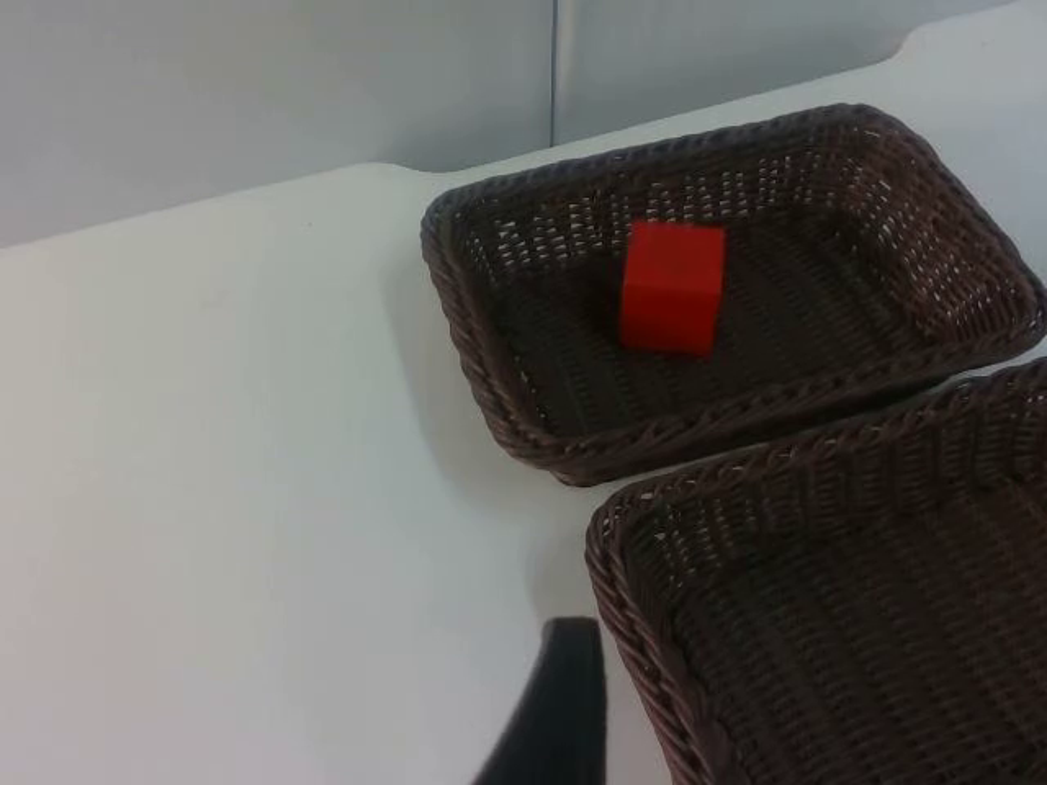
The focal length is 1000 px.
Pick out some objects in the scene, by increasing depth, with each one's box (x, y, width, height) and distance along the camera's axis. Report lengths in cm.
- brown wicker basket: [587, 361, 460, 424], 47.1 cm
- red cube: [620, 221, 106, 134], 50.9 cm
- brown wicker basket: [422, 106, 622, 378], 58.9 cm

